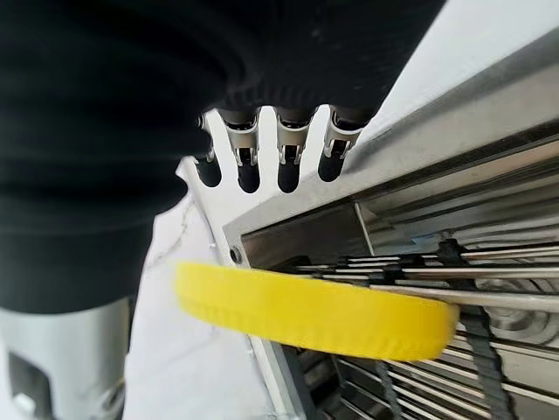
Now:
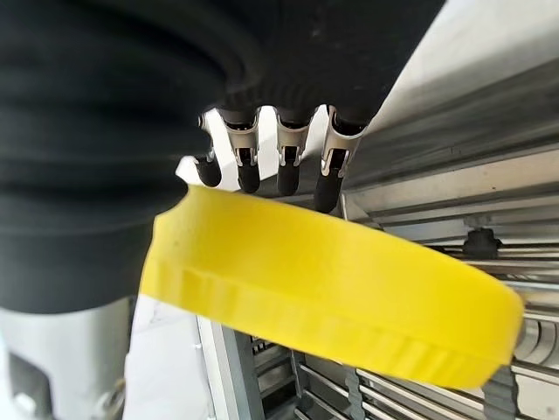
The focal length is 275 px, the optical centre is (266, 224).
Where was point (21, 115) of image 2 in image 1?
on the gripper
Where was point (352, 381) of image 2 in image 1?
[381, 368]
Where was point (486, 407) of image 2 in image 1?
[479, 376]
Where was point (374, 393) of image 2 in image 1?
[399, 376]
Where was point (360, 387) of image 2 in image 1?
[388, 372]
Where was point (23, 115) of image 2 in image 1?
on the gripper
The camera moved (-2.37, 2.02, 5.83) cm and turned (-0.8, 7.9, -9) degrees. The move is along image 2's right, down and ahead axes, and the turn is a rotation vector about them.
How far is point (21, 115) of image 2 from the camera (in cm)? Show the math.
In image 1: it moves with the camera, so can't triangulate
Depth by eye: about 4.3 cm
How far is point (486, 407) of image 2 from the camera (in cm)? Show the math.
In image 1: (479, 376)
Lens distortion: small
With the camera's turn undone = (479, 376) rotated by (0.8, -7.9, 9) degrees = (400, 384)
Shift in x = 400 - 486 = -86 px
Pixels from centre = 400 - 266 = 134 px
Depth = (focal length * move right - pixels from centre * move ahead) / shift = (275 * (-2.37) - 134 * 5.83) / (-86) = (-651.75 - 781.22) / (-86) = -1432.97 / (-86) = 16.7 cm
